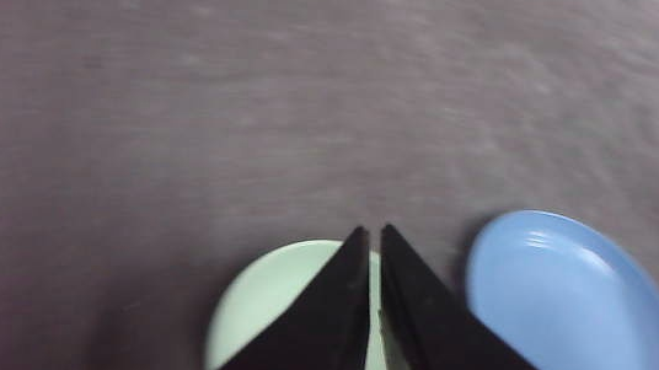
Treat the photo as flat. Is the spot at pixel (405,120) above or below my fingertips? Above
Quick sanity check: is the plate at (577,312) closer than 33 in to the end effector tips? Yes
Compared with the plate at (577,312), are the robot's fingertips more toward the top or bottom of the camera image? Top
